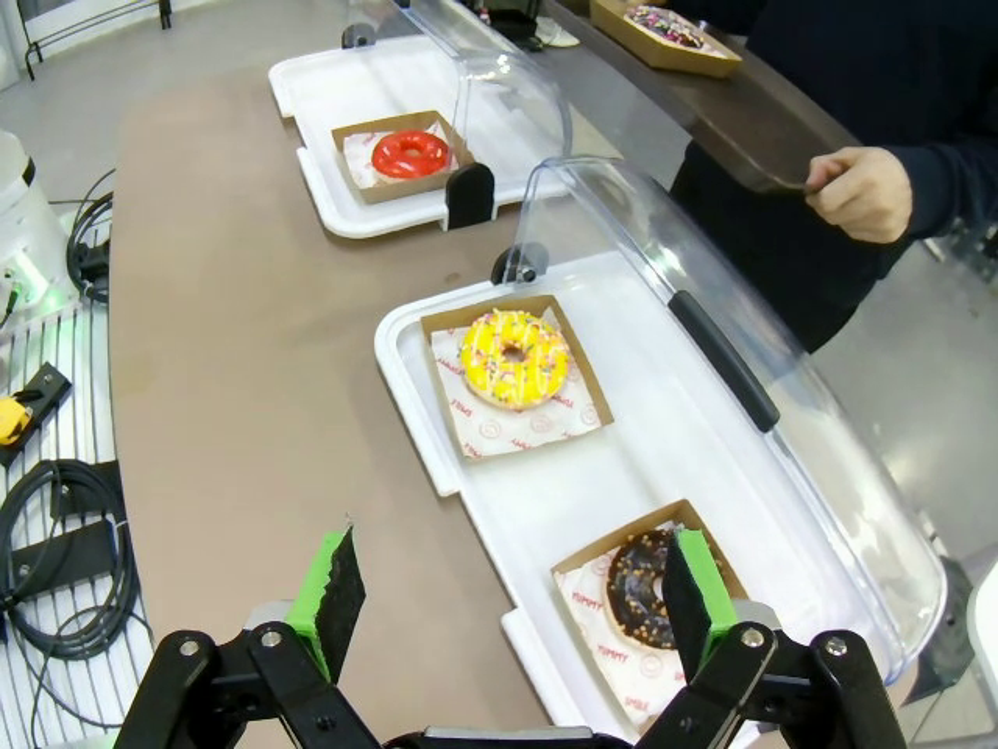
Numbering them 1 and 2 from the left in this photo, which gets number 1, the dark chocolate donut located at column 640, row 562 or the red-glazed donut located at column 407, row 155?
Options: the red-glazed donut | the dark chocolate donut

the red-glazed donut

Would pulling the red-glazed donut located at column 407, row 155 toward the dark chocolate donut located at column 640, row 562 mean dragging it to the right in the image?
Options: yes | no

yes

